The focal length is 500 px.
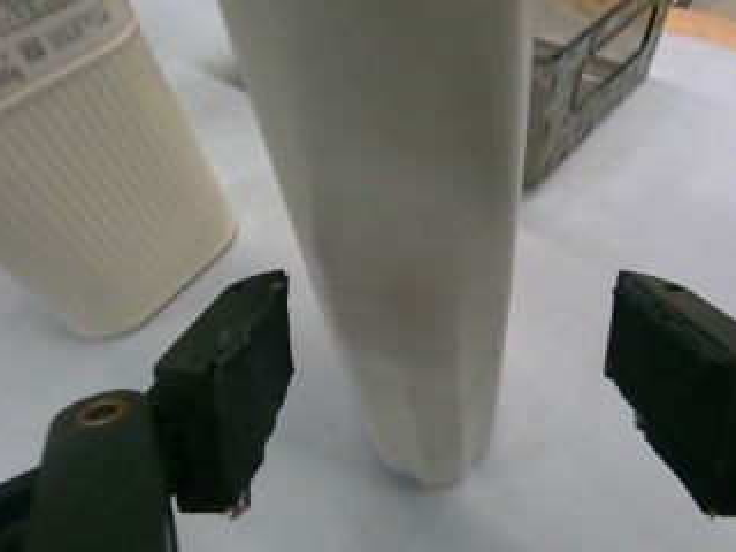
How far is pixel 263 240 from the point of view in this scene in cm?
27.5

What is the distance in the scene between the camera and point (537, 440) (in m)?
0.19

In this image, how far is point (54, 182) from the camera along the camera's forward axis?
0.632 ft

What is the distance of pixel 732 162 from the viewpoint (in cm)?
25.8

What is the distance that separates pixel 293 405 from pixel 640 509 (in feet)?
0.45

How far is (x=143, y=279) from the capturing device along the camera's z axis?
241mm

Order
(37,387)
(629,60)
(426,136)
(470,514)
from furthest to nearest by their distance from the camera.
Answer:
1. (629,60)
2. (37,387)
3. (470,514)
4. (426,136)

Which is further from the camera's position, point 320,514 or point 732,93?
point 732,93

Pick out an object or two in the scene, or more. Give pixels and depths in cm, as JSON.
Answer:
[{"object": "white bottle", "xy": [403, 231], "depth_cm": 9.5}, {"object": "ribbed cream bottle", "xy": [67, 173], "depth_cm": 19.5}]

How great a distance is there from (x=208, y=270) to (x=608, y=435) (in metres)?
0.20

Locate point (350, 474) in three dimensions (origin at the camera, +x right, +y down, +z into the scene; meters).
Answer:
(-0.006, 0.076, 0.192)

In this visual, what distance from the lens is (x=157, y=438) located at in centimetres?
6.5

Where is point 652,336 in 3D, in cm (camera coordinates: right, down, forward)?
(4.8, 1.0, 8.0)

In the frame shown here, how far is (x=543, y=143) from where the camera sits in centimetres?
23.8

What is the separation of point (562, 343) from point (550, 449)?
4.7 cm

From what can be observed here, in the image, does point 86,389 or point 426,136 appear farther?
point 86,389

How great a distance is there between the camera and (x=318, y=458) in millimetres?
198

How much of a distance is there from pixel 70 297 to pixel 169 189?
0.205 ft
